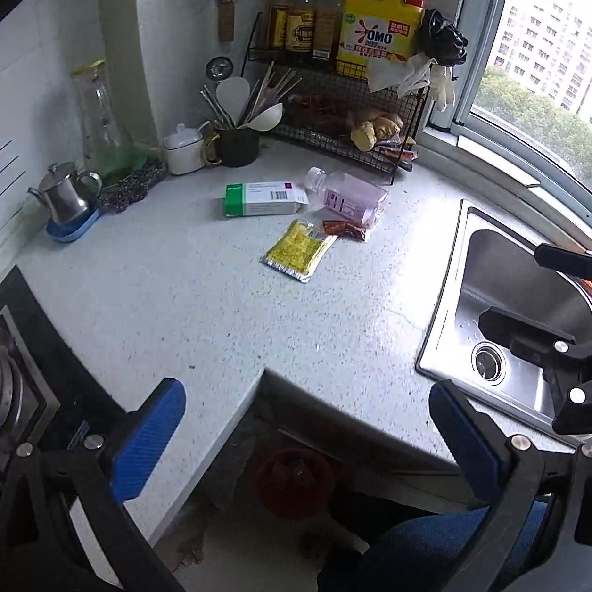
(1) At what distance from the camera does the red bin located at [293, 474] appear, in millimeters?
Solution: Maybe 841 millimetres.
(2) How long do you think the green-and-white carton located at [263, 199] is, in millimeters?
Solution: Around 129 millimetres, longest side.
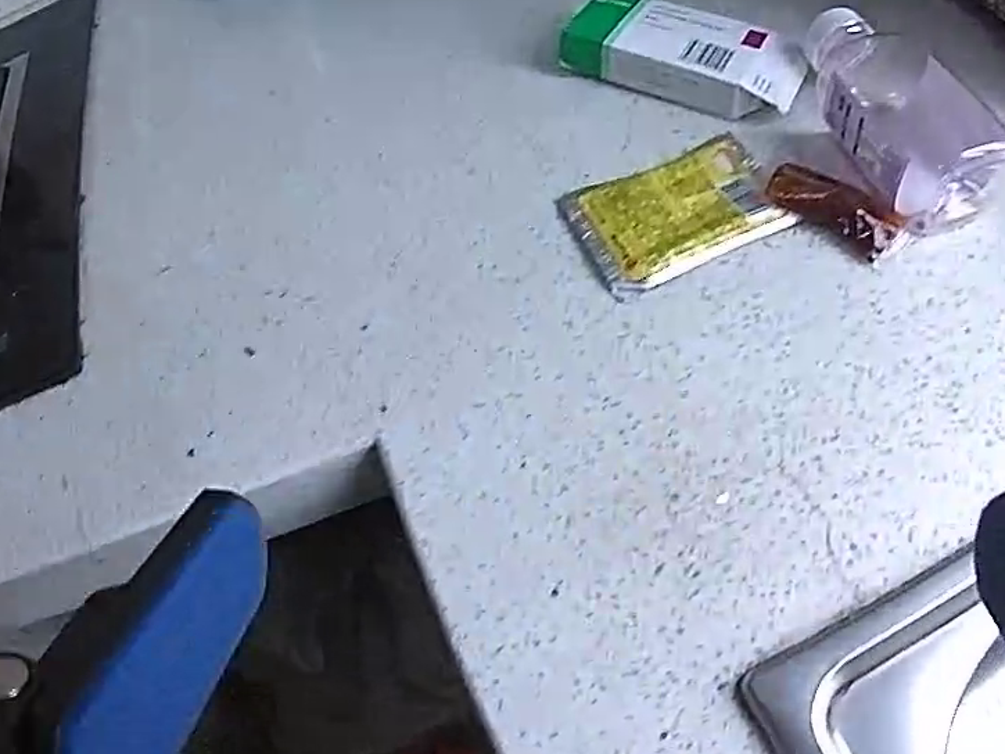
(3) At what distance from the camera does the yellow sachet located at [671, 211] appear, in millimeters?
Solution: Maybe 391 millimetres.
(4) How long do you think the yellow sachet located at [671, 211] is, in millimeters?
Solution: Around 93 millimetres, longest side.
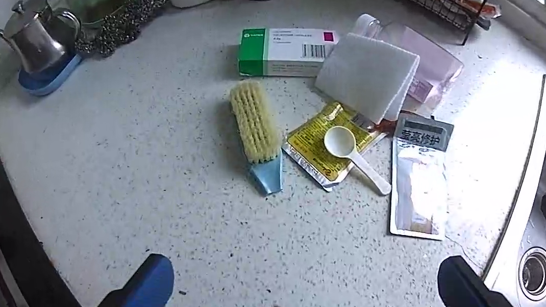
(5) At what distance from the camera does the white-and-grey sachet located at [421, 179] appear, in millimeters?
Solution: Maybe 292 millimetres.
(6) How long do you think the green-and-white medicine box located at [283, 53] is, in millimeters?
Solution: Around 100 millimetres, longest side.
